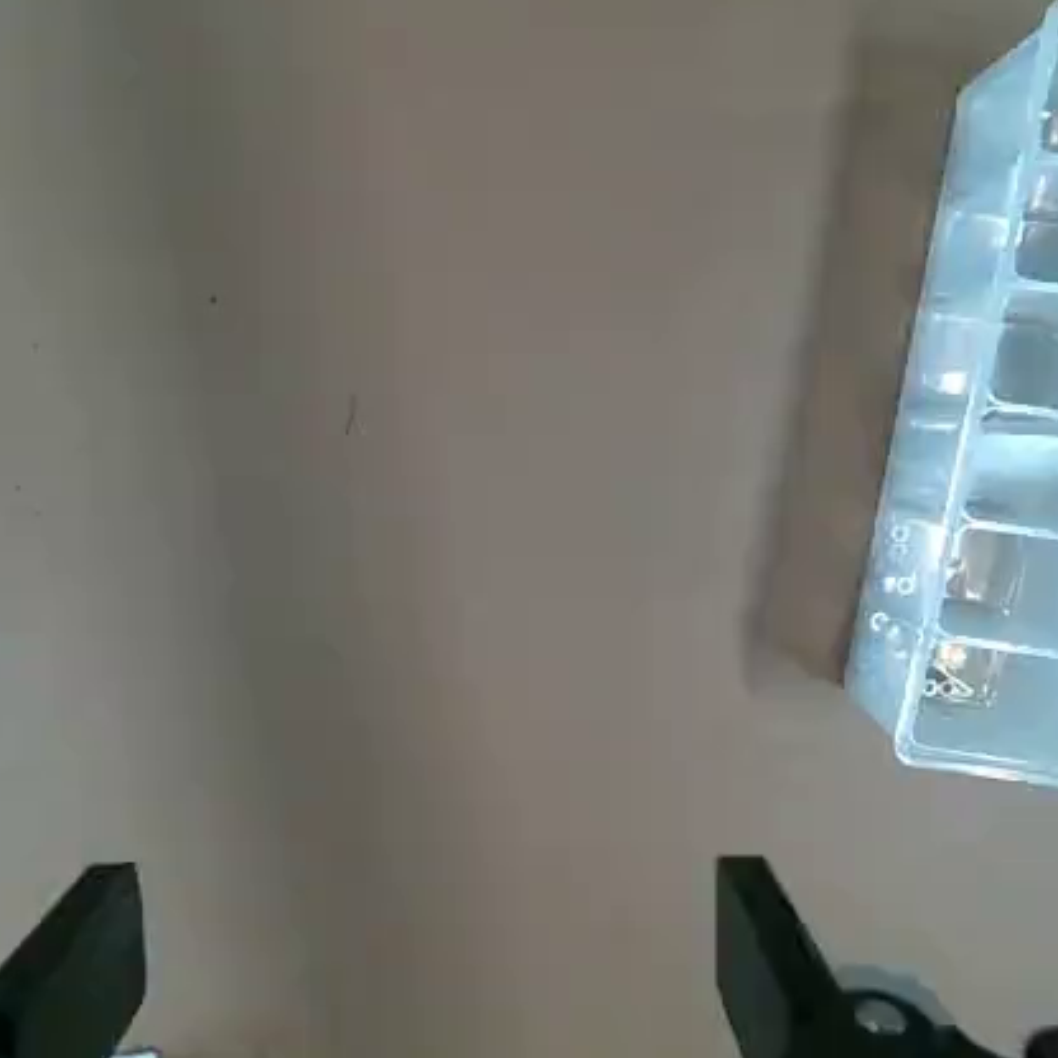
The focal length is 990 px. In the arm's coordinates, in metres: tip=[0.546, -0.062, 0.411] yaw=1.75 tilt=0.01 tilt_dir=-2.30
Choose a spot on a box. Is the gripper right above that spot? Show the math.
Box: pixel (1038, 542)
Going straight down, the gripper lands at: (483, 538)
Error right in the image ≈ 0.284 m
Error up in the image ≈ 0.004 m
Image right, in the arm's axes = (cos(yaw), sin(yaw)) = (cos(1.75), sin(1.75)) = (-0.178, 0.984)
Image up, in the arm's axes = (-sin(yaw), cos(yaw)) = (-0.984, -0.178)
Move = error right × image right + error up × image up = 0.284 × (-0.178, 0.984) + 0.004 × (-0.984, -0.178) = (-0.054, 0.279) m
Target = tip + move = (0.546, -0.062) + (-0.054, 0.279) = (0.492, 0.217) m
Length of the move = √((-0.054)² + 0.279²) = 0.284 m
Lined up (within 0.02 m)? 0.284 ≥ 0.02, so no
